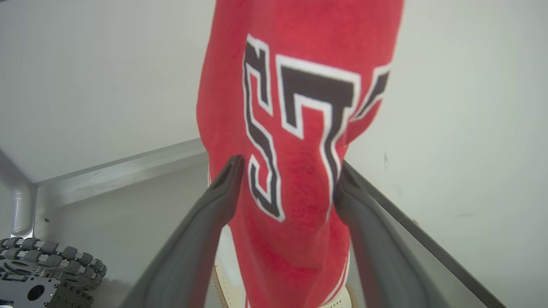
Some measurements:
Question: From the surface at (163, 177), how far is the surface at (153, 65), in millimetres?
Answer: approx 335 millimetres

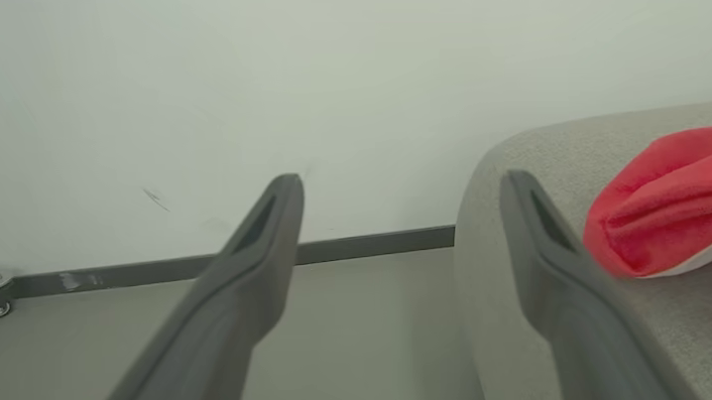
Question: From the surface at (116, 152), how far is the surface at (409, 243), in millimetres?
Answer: approx 535 millimetres

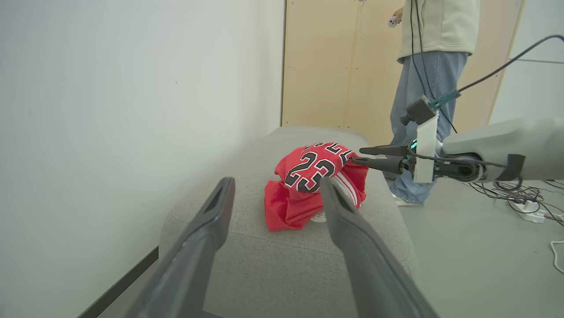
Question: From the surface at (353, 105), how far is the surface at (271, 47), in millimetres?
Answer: approx 904 millimetres

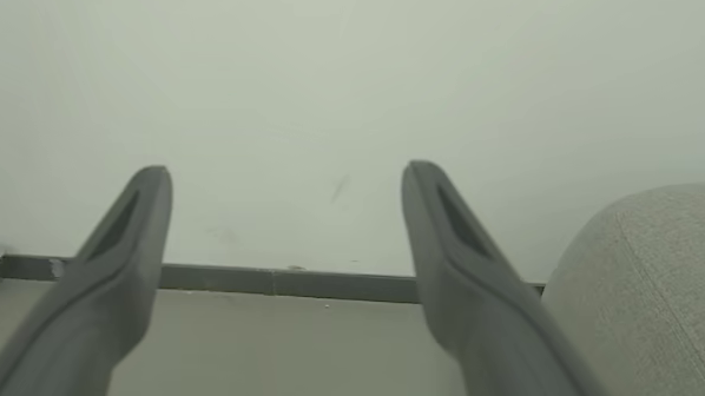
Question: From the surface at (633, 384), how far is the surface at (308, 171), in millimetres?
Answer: approx 511 millimetres

